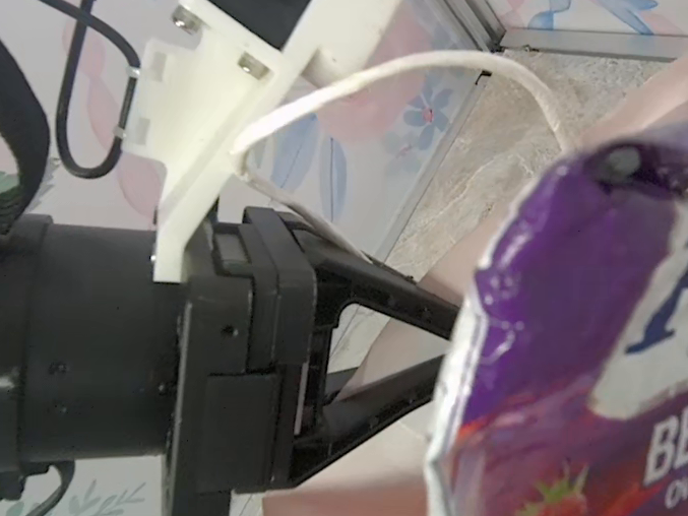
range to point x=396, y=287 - 20.3 centimeters.
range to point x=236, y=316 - 15.8 centimeters.
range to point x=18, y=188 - 17.2 centimeters.
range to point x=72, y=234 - 19.3 centimeters.
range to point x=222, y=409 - 16.2 centimeters.
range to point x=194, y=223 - 17.7 centimeters.
